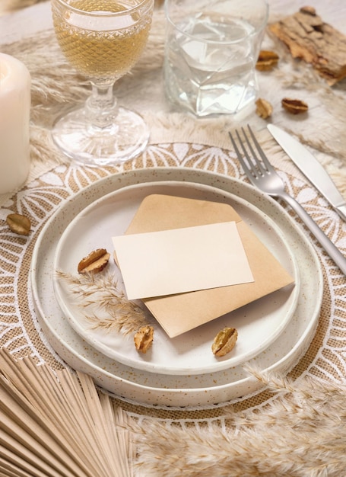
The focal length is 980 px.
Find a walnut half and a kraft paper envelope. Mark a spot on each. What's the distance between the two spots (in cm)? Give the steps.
Walnut half: pixel (93, 261), depth ≈ 75.1 cm
Kraft paper envelope: pixel (212, 298), depth ≈ 72.8 cm
Offset in the image plane ≈ 9.4 cm
Depth offset = 75.1 - 72.8 = 2.3 cm
Total distance = √(offset in the image plane² + depth offset²) = √(9.4² + 2.3²) = 9.7 cm
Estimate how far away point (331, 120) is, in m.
0.95
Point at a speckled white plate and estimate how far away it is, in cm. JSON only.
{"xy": [176, 382], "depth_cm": 69.1}
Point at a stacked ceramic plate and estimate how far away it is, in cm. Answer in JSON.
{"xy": [188, 350], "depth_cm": 70.9}
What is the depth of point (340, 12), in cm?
109.8
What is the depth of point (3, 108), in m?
0.78
